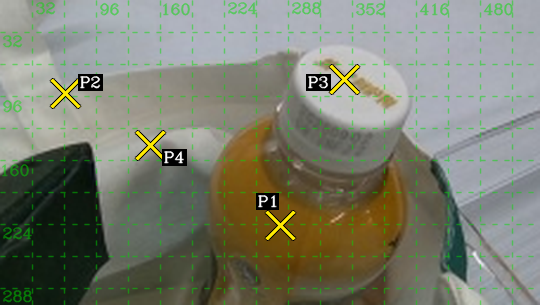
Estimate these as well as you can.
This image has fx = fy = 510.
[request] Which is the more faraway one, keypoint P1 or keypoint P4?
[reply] Keypoint P4.
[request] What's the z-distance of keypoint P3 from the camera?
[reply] 12.1 cm.
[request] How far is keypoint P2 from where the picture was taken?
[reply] 23.2 cm.
